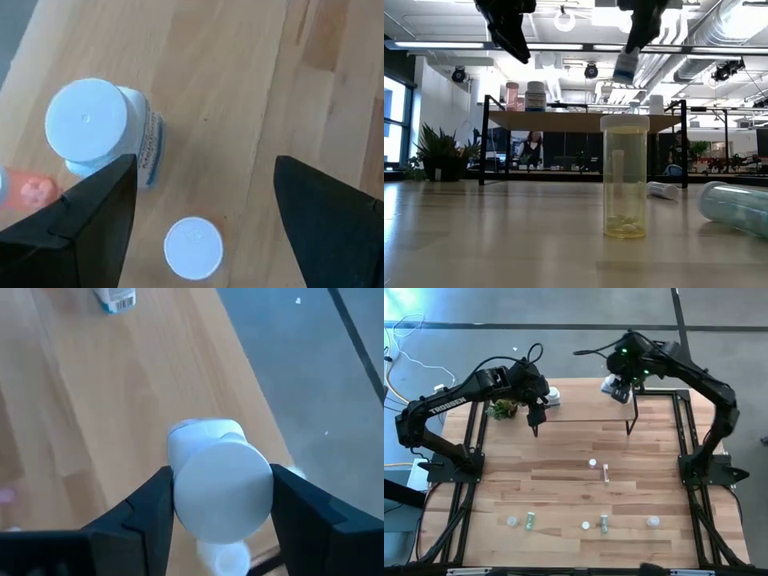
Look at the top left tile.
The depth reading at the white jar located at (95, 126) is 150 mm.
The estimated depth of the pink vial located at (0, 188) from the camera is 171 mm.
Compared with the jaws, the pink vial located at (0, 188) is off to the left.
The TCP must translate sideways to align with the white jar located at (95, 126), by 48 mm to the left.
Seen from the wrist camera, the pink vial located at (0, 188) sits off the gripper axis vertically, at 39 mm down.
